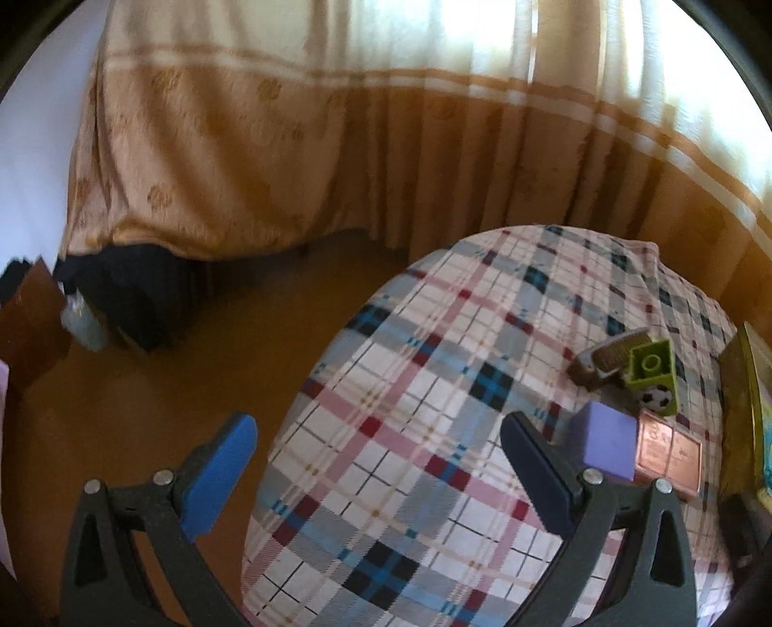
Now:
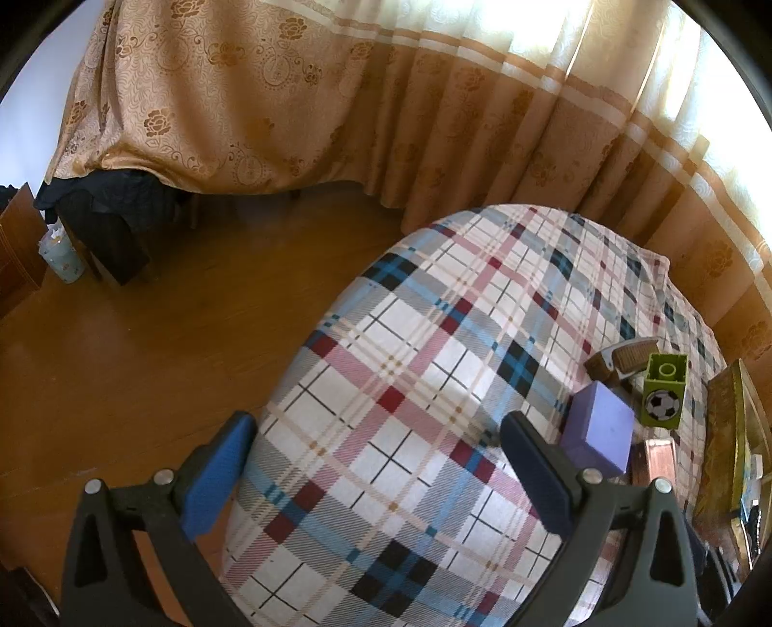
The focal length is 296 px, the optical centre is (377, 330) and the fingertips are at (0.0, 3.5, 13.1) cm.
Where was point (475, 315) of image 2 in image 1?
[444, 346]
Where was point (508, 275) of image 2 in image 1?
[478, 303]
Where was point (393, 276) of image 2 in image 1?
[370, 323]
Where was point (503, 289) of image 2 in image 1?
[472, 317]
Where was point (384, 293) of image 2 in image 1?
[362, 340]
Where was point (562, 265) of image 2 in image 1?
[537, 280]
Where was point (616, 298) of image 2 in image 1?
[600, 298]
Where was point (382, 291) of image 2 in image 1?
[360, 338]
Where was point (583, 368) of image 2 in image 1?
[564, 374]
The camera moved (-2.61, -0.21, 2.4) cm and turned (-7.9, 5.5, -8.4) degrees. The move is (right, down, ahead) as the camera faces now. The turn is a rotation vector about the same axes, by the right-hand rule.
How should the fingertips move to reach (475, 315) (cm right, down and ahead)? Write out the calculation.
In image 1: (444, 346)
Lens distortion: small
Without the rotation = (444, 346) rotated by (7.9, -5.5, 8.4) degrees = (415, 313)
Parallax in x = 415 - 475 = -60 px
Pixels from centre = 415 - 377 = 38 px
Depth = (focal length * move right - pixels from centre * move ahead) / parallax = (296 * (-2.61) - 38 * 2.4) / (-60) = (-772.56 - 91.2) / (-60) = -863.76 / (-60) = 14.4 cm
Right of the camera = (x - centre x) * depth / focal length = (475 - 377) * 14.4 / 296 = 4.8 cm
Down from the camera = (y - centre y) * depth / focal length = (315 - 330) * 14.4 / 296 = -0.7 cm
From the fingertips = (right, down, depth) - fingertips = (4.8, -0.7, 14.4) - (0.0, 3.5, 13.1) = (4.8, -4.2, 1.3) cm
Between the fingers? no
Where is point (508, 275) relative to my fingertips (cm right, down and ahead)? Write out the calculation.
In image 1: (478, 303)
Lens distortion: too large to triangulate
Depth by eye: about 16.1 cm
Right of the camera: about 7.8 cm
Down from the camera: about -3.2 cm
From the fingertips = (right, down, depth) - fingertips = (7.8, -3.2, 16.1) - (0.0, 3.5, 13.1) = (7.8, -6.7, 3.0) cm
Between the fingers? no
